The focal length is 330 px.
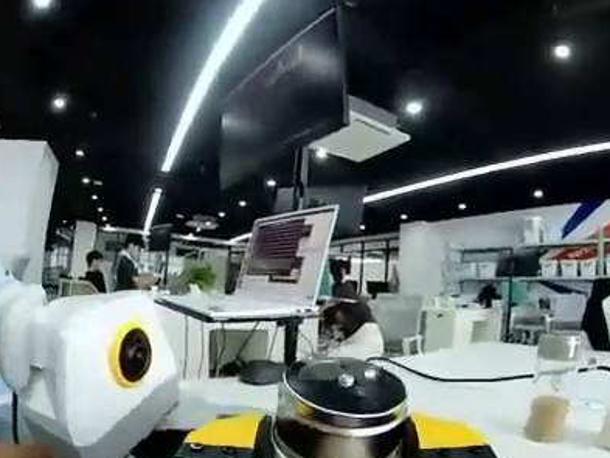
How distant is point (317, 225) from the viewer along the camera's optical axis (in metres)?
0.781

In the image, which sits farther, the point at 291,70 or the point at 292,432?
the point at 291,70

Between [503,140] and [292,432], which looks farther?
[503,140]

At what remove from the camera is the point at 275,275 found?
0.824m

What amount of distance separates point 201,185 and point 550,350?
19.442 feet

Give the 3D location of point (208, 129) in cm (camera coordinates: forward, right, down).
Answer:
(411.1, -128.8, -133.9)

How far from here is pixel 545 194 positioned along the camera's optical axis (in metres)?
4.369

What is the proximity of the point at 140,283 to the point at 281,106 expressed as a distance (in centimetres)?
279.9

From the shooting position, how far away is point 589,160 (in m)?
3.309

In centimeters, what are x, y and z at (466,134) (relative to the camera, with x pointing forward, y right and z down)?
(361.4, 196.2, -123.6)

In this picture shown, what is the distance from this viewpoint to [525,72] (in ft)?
7.539

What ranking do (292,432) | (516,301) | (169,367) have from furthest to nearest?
(516,301) → (169,367) → (292,432)

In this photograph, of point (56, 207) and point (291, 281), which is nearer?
point (291, 281)

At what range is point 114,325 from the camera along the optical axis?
0.351 ft

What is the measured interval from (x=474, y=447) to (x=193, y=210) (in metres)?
6.585

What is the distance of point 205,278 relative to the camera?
10.025ft

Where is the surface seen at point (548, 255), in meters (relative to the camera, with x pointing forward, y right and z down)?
(4.112, 3.812, 0.304)

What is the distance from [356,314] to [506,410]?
193.4cm

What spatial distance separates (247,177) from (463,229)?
17.272 ft

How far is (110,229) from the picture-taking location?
20.119 feet

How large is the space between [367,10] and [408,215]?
4256 millimetres

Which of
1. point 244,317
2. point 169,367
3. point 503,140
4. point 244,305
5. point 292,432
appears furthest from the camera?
point 503,140

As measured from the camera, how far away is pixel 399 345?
90.87 inches
